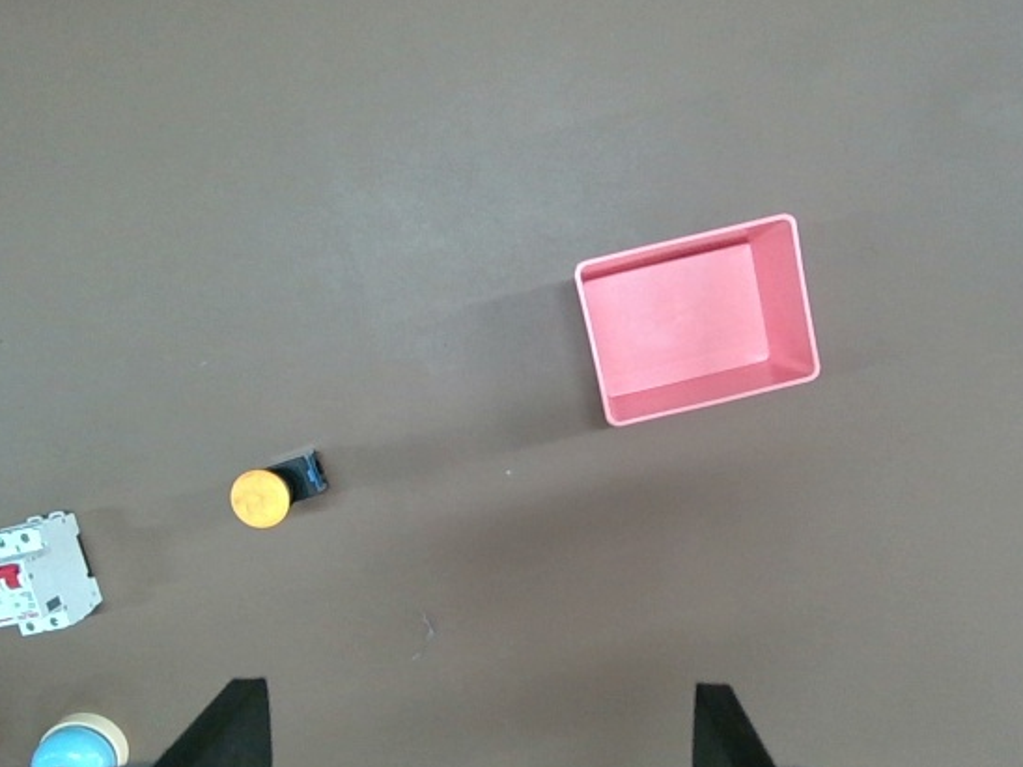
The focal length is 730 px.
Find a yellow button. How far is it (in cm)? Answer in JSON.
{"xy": [260, 497], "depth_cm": 46.9}
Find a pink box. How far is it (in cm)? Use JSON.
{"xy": [700, 323], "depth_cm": 53.2}
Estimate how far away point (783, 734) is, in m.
0.598
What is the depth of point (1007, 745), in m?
0.606
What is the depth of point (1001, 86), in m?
0.513
